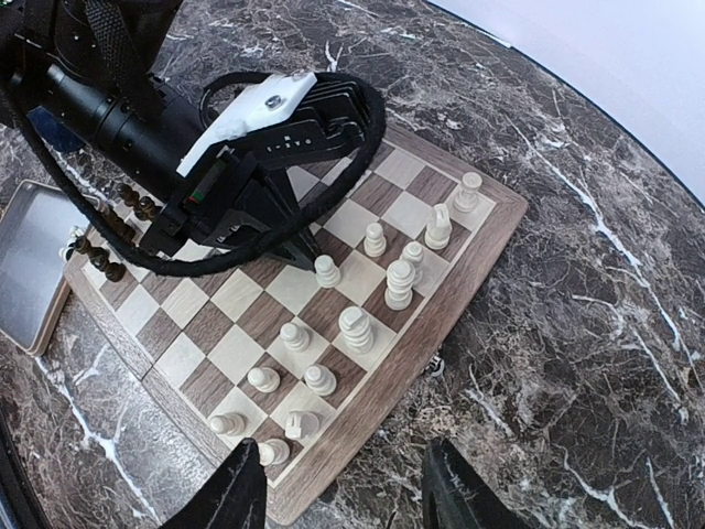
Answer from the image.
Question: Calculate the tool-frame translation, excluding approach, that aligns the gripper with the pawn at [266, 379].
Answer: 4.6 centimeters to the left, 6.7 centimeters down

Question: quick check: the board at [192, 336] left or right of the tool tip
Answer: left

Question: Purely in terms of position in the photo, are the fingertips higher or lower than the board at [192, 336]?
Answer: lower

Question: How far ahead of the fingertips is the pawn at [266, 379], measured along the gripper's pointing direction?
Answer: ~10.3 centimeters

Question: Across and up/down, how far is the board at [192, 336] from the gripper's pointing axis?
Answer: 10.6 centimeters to the left, 6.4 centimeters down

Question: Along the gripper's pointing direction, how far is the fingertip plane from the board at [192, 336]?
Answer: ~13.9 centimeters

